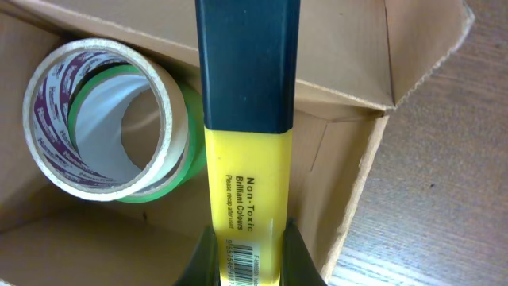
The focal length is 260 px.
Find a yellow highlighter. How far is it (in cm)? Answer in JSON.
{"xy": [248, 28], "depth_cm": 5.8}
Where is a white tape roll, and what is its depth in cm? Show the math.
Position in the image: (96, 183)
Edges: (31, 78), (174, 166)
Apparent span = sqrt((174 - 31)^2 + (166 - 78)^2) = 168 px
Real span ≈ 9.4 cm
Depth = focal length * real span / apparent span = 260 * 9.4 / 168 = 14.5 cm
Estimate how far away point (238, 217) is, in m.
0.077
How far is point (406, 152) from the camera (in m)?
0.201
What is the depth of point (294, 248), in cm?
7.0
